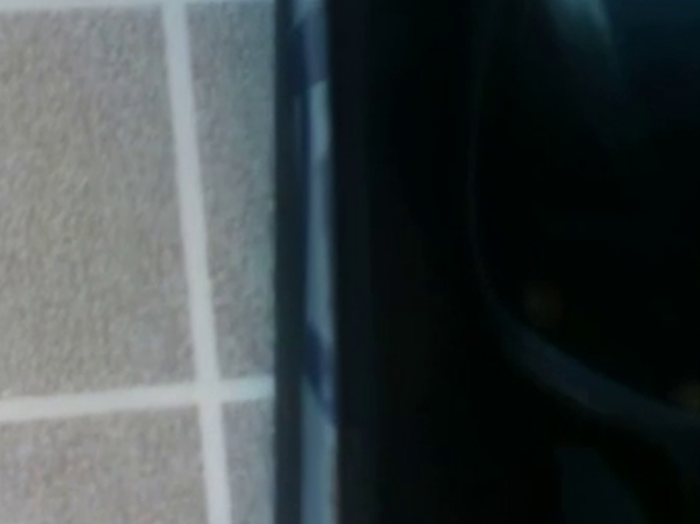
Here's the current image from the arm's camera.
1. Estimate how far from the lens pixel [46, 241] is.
about 5.8 inches
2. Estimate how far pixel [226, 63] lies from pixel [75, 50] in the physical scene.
about 0.7 inches
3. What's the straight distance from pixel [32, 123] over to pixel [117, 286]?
about 0.9 inches
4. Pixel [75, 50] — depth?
about 5.7 inches
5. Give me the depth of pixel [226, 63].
about 5.6 inches
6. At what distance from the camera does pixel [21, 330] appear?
about 5.8 inches
